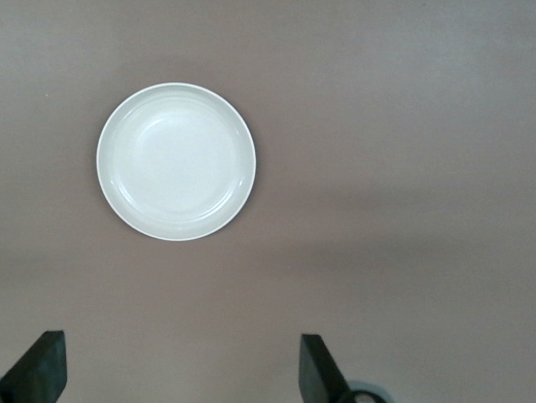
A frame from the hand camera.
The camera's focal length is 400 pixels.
Q: I'm trying to aim at the empty beige plate at pixel (175, 161) — tell me the sideways and up/down shift. Use a full sentence.
A: Getting the TCP in line with the empty beige plate at pixel (175, 161) takes 3.3cm to the left and 6.5cm up.
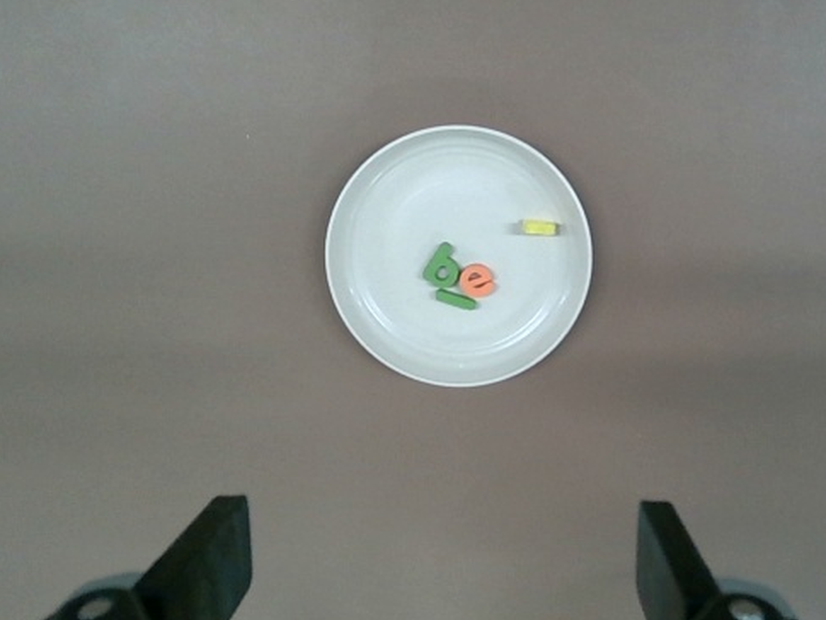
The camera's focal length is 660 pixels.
Q: I'm trying to aim at the beige plate at pixel (399, 196) — tell me the sideways and up/down shift. Use a full sentence.
A: Getting the TCP in line with the beige plate at pixel (399, 196) takes 5.6cm to the left and 8.0cm up.
